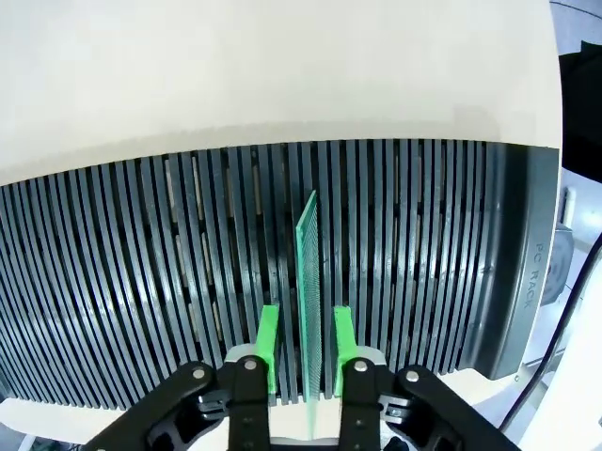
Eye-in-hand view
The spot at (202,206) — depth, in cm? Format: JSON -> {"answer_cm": 18.0}
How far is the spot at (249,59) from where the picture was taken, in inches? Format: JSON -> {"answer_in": 6.9}
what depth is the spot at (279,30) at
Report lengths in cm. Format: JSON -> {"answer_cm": 17.2}
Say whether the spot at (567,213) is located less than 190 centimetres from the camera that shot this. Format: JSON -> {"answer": true}
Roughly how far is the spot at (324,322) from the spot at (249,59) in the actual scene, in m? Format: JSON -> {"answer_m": 0.166}
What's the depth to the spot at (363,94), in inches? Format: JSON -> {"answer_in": 7.5}
